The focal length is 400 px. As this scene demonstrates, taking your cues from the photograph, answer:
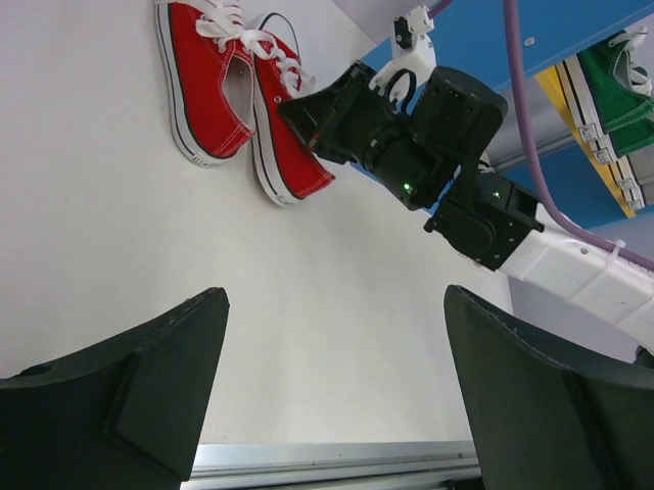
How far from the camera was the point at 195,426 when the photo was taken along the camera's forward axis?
117 mm

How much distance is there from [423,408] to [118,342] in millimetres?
547

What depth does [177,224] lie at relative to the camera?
0.372 metres

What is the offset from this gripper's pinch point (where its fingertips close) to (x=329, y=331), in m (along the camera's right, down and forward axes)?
(-0.004, 0.082, 0.325)

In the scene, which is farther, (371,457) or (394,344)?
(394,344)

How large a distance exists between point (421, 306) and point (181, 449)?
0.560m

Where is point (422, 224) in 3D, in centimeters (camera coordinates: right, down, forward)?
(16.1, -3.8, 71.1)

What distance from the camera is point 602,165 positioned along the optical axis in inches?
23.51

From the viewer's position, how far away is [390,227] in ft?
2.072

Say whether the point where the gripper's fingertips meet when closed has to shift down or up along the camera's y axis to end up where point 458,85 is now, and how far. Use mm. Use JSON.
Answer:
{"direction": "up", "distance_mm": 145}

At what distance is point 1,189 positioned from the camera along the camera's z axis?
11.07 inches

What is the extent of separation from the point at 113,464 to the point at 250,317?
1.080 ft

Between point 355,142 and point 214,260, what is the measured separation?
7.08 inches

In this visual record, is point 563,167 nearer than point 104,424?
No

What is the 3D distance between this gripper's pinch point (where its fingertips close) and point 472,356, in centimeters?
5.3

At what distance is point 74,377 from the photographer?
68 millimetres

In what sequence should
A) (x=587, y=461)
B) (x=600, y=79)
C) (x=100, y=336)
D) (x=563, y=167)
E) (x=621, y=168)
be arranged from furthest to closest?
(x=563, y=167)
(x=621, y=168)
(x=600, y=79)
(x=100, y=336)
(x=587, y=461)

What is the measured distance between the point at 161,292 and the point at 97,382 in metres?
0.293

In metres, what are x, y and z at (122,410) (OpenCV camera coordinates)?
(-0.041, 0.032, 0.078)

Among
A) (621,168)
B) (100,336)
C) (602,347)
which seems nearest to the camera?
(100,336)

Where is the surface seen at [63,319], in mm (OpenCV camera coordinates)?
(-195, 53, 287)

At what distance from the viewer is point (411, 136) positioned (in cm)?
36.7

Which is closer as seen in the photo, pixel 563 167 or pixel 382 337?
pixel 382 337

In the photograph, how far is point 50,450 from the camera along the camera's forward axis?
61mm

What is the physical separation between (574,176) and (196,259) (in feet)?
2.657

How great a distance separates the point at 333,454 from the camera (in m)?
0.429

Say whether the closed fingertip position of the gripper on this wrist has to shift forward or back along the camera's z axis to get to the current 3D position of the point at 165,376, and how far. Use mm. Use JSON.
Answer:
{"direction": "back", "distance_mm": 53}
